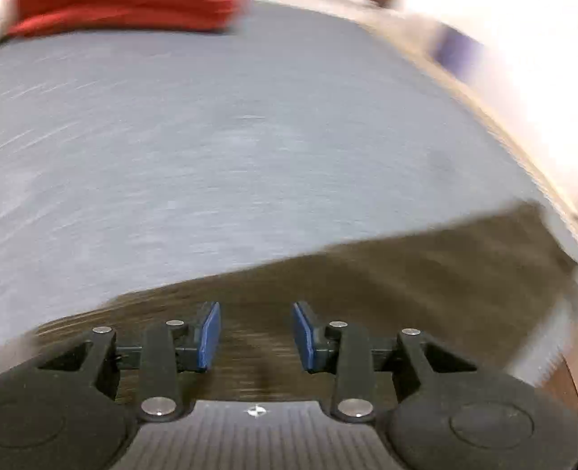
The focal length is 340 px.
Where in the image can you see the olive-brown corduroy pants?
(426, 260)

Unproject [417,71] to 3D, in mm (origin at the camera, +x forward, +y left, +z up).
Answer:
(1164, -540, 657)

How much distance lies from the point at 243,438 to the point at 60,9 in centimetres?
92.4

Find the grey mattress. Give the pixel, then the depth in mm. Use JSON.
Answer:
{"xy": [179, 161], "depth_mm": 406}

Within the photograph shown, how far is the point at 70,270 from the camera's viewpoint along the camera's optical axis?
262mm

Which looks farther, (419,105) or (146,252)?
(419,105)

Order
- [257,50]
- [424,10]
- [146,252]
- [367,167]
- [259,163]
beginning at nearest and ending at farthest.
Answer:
[146,252] < [259,163] < [367,167] < [257,50] < [424,10]

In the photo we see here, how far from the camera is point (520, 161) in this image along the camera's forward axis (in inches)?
36.12

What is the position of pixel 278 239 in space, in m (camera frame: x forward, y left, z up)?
(0.377, 0.012, -0.005)

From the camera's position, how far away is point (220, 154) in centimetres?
44.1

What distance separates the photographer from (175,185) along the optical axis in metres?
0.378

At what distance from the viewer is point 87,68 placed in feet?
1.618

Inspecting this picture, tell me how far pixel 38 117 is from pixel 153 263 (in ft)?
1.067

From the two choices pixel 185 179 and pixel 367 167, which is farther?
pixel 367 167

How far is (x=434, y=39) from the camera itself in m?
1.412

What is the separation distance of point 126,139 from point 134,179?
3.39 inches

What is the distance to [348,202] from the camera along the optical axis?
0.463 meters

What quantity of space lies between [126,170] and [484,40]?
68.36 inches

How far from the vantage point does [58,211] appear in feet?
0.968
